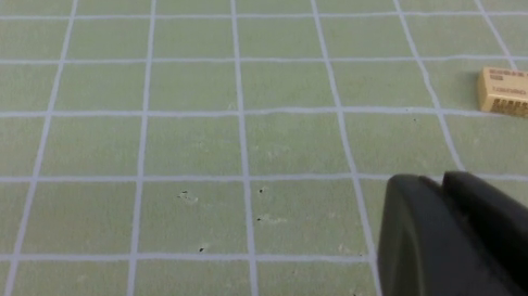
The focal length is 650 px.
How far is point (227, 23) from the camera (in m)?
0.386
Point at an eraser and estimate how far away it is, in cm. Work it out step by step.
Location: (504, 90)
Edges: (501, 112), (505, 68)
Size in the image = √((505 − 501)² + (112 − 68)²) = 44 px
True size ≈ 2.3 cm
Depth = focal length × true size ÷ size in the image = 650 × 2.3 ÷ 44 = 34.0 cm
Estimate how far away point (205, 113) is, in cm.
33.0
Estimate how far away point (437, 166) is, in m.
0.301
